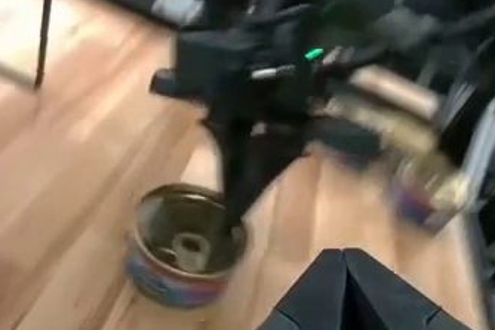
Prompt: For a 100 millimeters opening, is the gold-lidded tin at (185, 256) narrow enough?
Response: Yes.

Prompt: the depth at the gold-lidded tin at (185, 256)?
Response: I'd estimate 338 millimeters.

